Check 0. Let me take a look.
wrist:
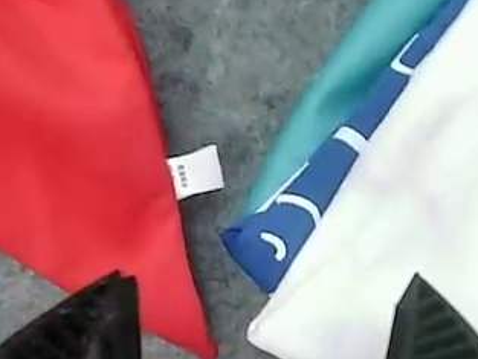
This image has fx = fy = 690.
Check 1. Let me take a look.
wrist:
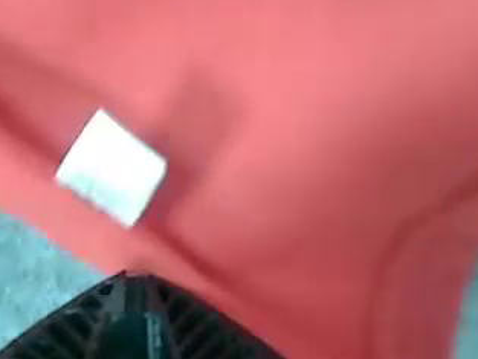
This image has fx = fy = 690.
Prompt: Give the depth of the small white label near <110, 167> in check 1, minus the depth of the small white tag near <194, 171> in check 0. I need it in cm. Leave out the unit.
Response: -8.4

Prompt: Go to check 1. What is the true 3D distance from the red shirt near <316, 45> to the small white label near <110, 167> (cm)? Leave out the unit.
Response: 4.6

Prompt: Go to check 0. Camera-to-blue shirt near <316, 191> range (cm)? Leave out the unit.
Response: 20.3

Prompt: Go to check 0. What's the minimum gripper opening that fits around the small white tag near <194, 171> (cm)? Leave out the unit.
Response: 1.6

